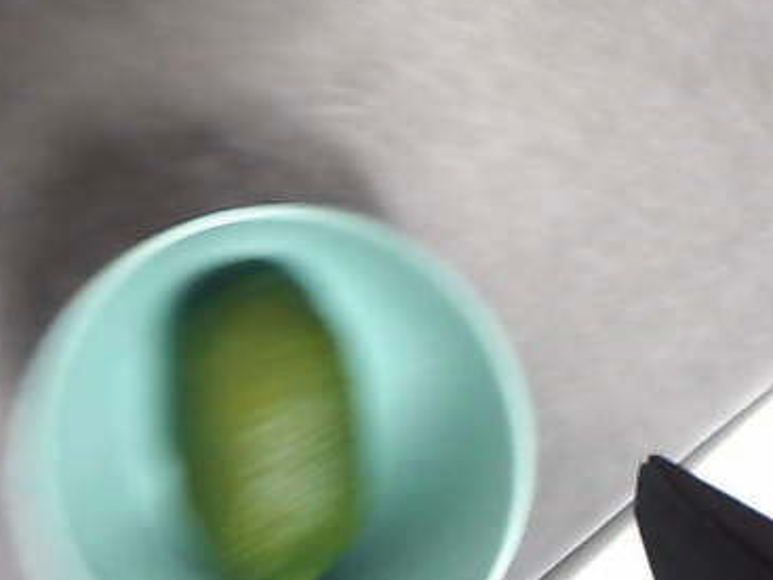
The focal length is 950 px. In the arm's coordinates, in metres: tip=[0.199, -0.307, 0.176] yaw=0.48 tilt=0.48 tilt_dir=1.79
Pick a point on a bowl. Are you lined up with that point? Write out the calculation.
Bowl: pixel (129, 505)
Going straight down, the gripper lands at: (233, 424)
Offset right in the picture ≈ -0.026 m
Offset up in the picture ≈ -0.021 m
Picture right, in the arm's axes = (cos(yaw), sin(yaw)) = (cos(0.48), sin(0.48)) = (0.887, 0.462)
Picture up, in the arm's axes = (-sin(yaw), cos(yaw)) = (-0.462, 0.887)
Move = offset right × picture right + offset up × picture up = -0.026 × (0.887, 0.462) + (-0.021) × (-0.462, 0.887) = (-0.013, -0.031) m
New position = tip + move = (0.199, -0.307) + (-0.013, -0.031) = (0.186, -0.338) m
Length of the move = √((-0.013)² + (-0.031)²) = 0.034 m
Lined up (within 0.02 m)? 0.034 ≥ 0.02, so no
